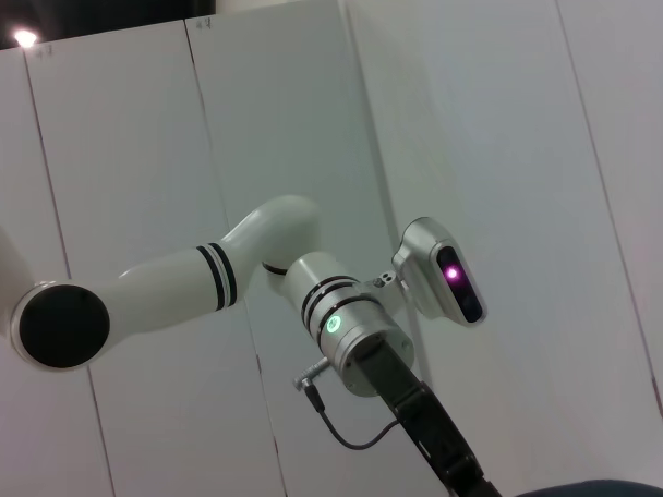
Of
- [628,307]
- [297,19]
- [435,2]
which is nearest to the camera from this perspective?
[628,307]

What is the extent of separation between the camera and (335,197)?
1278 mm

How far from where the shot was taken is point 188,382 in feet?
4.266

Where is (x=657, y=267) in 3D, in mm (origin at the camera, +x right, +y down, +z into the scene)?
(293, 17, 596)

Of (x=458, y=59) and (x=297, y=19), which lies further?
(x=297, y=19)

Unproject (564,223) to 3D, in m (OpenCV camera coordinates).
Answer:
(0.253, -0.027, 0.717)

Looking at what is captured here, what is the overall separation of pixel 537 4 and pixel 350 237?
667mm

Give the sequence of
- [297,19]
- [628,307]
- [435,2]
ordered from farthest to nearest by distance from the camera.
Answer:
[297,19] > [435,2] > [628,307]

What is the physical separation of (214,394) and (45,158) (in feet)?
1.894

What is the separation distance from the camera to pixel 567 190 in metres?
0.696

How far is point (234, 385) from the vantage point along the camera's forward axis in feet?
4.246

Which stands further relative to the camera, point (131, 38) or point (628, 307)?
point (131, 38)

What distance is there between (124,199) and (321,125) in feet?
1.371

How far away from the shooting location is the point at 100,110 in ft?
4.353

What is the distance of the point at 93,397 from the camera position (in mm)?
1311

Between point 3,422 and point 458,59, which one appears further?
point 3,422

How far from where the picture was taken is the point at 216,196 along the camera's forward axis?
130.7cm

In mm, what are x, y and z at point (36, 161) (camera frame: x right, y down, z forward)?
(-587, -173, 1339)

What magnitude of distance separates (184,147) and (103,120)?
173mm

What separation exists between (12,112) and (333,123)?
2.118 feet

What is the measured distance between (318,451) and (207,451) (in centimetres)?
21.7

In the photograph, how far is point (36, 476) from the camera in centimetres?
132.6

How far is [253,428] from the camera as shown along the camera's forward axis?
129.5 centimetres
